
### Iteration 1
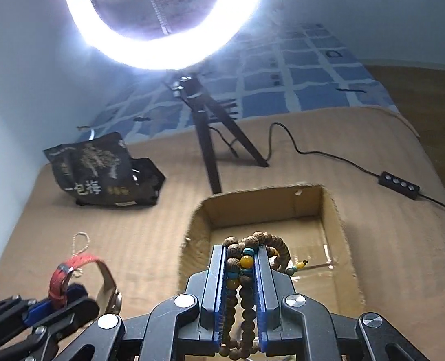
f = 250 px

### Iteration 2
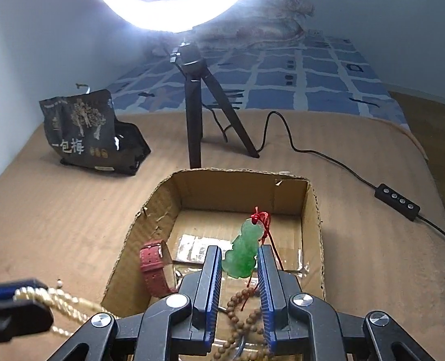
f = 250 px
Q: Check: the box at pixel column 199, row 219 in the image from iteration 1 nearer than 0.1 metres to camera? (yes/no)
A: no
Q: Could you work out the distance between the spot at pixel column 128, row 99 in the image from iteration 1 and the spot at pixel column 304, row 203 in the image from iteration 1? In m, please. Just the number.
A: 0.835
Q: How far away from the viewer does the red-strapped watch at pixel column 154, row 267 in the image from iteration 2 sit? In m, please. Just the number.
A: 0.204
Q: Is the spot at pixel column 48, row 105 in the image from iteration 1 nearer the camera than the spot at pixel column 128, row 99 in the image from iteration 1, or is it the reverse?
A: spot at pixel column 48, row 105 in the image from iteration 1
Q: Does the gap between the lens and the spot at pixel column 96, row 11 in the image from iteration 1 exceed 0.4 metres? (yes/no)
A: no
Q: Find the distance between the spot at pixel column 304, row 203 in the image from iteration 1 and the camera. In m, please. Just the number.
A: 0.311
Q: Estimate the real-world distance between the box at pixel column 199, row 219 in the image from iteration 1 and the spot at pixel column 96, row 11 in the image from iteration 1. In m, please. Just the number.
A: 0.317
